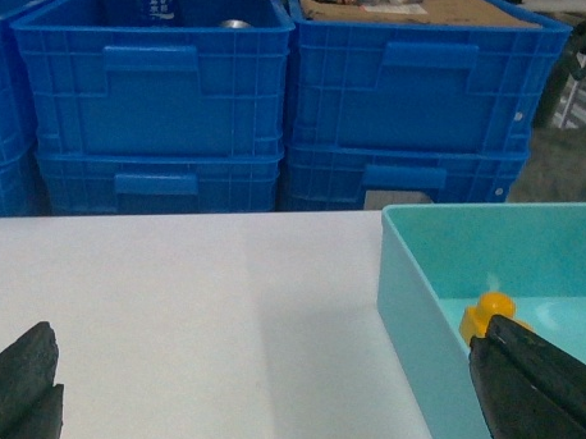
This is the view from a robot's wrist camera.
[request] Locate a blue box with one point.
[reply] (419, 315)
